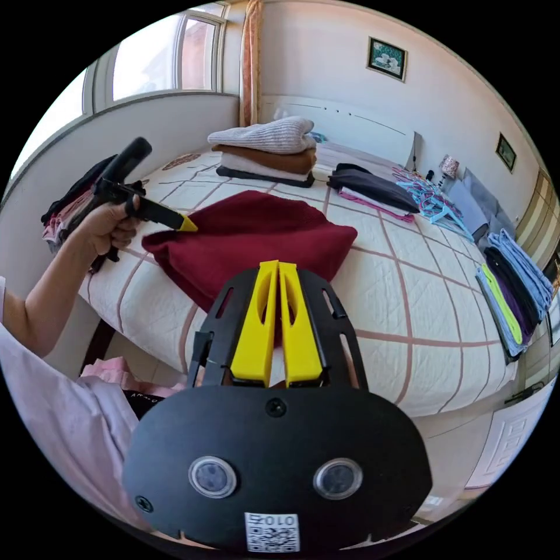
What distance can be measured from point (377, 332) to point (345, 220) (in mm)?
327

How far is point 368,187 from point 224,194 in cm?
48.4

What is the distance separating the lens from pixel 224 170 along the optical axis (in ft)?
1.75

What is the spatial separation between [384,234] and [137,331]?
66.4cm

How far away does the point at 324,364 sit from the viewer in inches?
2.47

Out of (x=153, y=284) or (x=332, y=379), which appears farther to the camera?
(x=153, y=284)

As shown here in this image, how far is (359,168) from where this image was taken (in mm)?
583

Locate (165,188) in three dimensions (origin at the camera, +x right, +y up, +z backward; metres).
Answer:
(-0.499, 0.427, -0.527)

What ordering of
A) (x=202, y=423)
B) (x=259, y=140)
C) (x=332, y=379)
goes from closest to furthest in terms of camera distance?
(x=202, y=423) < (x=332, y=379) < (x=259, y=140)

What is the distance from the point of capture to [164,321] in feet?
0.80

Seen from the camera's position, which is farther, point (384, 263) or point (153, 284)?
point (384, 263)

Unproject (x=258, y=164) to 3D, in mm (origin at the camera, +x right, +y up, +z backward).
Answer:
(-82, 438, -490)

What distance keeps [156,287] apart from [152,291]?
0.039 ft

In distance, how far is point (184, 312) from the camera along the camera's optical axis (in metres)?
0.25

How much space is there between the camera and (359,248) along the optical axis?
35.9 cm

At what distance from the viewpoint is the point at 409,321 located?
0.848 feet

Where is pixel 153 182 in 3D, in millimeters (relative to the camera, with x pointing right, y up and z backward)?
(-658, 533, -581)

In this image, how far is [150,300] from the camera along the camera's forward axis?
10.15 inches

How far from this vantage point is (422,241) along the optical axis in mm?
424

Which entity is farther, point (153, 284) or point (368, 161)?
point (368, 161)

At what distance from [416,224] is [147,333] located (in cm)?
90.1

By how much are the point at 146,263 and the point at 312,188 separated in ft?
1.90

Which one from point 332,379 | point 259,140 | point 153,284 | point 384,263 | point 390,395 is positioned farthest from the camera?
point 259,140
